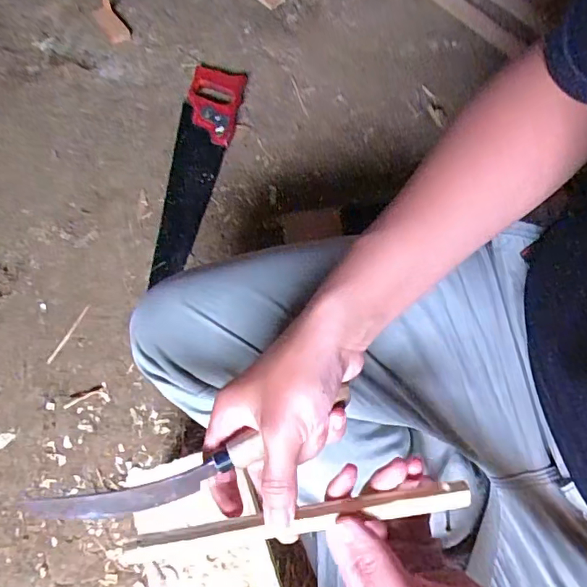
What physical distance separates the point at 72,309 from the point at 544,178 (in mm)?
622

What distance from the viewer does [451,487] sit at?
0.314 meters

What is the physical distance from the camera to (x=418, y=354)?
428 mm

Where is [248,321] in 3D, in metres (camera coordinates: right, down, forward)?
(-0.039, 0.024, 0.427)

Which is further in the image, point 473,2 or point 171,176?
point 473,2

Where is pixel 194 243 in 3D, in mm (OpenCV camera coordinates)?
(-149, -76, 731)

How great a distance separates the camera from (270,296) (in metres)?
0.435

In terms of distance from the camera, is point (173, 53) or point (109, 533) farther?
point (173, 53)

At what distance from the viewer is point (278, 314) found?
428 millimetres

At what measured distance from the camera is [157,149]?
30.41 inches

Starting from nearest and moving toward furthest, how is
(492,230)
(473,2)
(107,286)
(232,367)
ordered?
(492,230)
(232,367)
(107,286)
(473,2)

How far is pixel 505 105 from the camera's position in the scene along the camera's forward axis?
304 millimetres

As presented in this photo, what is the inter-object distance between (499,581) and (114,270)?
596mm

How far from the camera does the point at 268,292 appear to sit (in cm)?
43.7

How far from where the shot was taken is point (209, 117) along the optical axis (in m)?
0.774

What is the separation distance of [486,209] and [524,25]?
0.733 metres

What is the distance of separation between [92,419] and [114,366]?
0.072 meters

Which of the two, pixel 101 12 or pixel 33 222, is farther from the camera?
pixel 101 12

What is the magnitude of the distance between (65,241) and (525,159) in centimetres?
65.5

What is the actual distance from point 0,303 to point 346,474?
2.031 feet

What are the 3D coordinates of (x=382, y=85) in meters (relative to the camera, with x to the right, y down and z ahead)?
(0.147, -0.342, 0.796)

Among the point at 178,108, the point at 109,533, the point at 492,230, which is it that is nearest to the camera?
the point at 492,230

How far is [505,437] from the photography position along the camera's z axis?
0.399m
